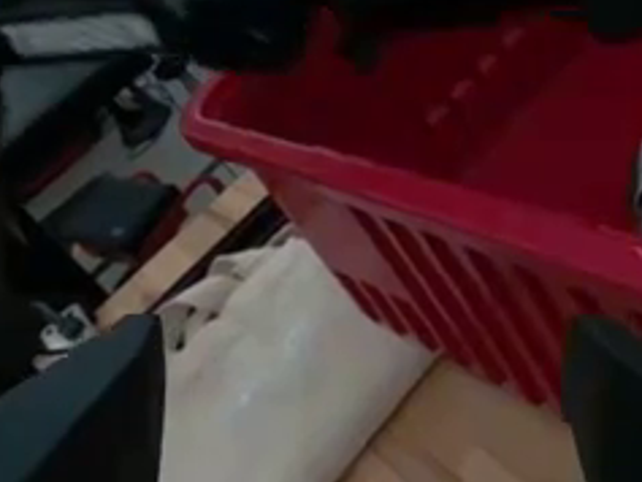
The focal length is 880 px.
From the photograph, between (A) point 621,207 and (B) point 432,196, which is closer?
(B) point 432,196

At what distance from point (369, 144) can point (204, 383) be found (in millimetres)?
226

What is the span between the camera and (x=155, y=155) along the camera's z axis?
3245 millimetres

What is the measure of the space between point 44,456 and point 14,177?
112.8 cm

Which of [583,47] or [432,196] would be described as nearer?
[432,196]

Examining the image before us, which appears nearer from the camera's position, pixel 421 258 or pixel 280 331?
pixel 421 258

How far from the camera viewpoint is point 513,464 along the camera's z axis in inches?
22.08

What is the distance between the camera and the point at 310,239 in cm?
58.7

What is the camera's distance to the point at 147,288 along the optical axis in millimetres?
941

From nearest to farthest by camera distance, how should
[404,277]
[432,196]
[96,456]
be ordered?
[96,456]
[432,196]
[404,277]

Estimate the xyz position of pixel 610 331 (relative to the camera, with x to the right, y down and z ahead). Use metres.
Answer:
(0.033, 0.010, 0.103)

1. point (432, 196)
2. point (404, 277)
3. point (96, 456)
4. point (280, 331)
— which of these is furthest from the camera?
point (280, 331)

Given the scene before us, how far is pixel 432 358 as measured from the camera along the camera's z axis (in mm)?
648

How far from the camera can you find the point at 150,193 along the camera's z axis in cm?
239.8

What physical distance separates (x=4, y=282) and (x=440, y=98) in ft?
1.207

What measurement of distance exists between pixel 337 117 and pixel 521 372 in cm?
23.8

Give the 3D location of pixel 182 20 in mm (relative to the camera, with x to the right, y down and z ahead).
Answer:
(-70, -111, 443)

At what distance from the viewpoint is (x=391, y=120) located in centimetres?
66.9

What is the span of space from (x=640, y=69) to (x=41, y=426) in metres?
0.694

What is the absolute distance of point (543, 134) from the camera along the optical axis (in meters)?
0.703

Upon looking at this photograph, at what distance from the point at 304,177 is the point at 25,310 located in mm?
389

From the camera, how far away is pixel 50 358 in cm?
87.3

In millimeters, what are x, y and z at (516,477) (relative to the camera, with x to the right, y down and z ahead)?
(118, 144, 552)
